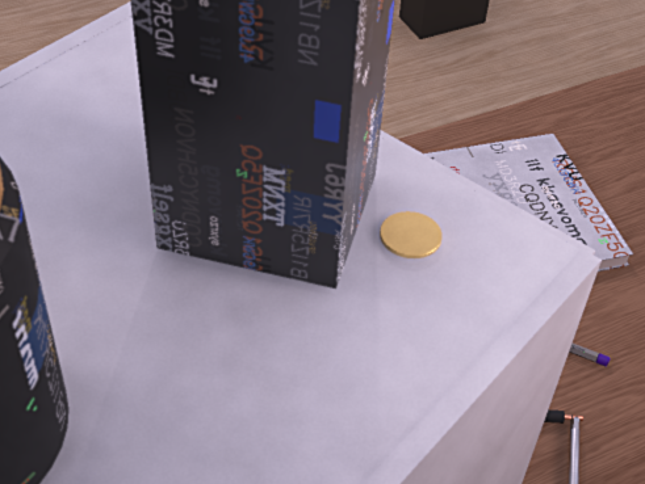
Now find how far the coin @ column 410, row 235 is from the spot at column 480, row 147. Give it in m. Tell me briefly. 0.506 meters or so.
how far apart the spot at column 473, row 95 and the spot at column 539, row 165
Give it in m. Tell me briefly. About 1.176 meters apart.
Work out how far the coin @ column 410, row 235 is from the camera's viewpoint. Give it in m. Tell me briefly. Estimated at 0.416 meters.
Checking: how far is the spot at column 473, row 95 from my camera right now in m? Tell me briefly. Looks like 2.040 meters.
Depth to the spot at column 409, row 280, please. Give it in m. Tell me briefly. 0.401 meters or so.
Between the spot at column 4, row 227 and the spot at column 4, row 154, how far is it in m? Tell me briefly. Approximately 0.183 meters.
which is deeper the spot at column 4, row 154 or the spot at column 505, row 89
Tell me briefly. The spot at column 505, row 89 sits farther back.
